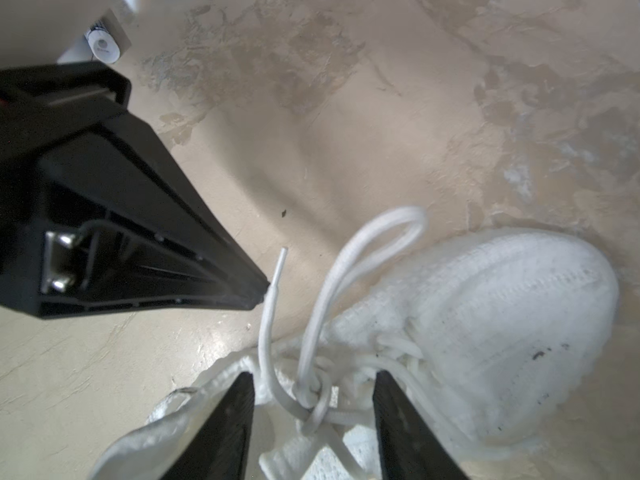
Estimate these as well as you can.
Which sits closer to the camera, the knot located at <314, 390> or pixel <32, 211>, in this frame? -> Pixel <32, 211>.
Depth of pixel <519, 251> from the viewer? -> Roughly 138 millimeters.
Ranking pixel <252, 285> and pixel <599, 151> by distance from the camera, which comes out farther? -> Pixel <599, 151>.
